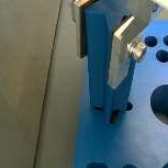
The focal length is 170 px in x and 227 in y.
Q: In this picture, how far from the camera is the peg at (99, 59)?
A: 15.8 centimetres
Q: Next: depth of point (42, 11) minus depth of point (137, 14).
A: 24.2 centimetres
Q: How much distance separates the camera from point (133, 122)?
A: 19.3 centimetres
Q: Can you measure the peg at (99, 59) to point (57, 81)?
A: 15.7 centimetres
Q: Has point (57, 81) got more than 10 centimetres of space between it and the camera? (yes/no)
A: yes
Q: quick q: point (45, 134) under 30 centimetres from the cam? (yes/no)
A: yes
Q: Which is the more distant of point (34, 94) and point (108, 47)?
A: point (34, 94)
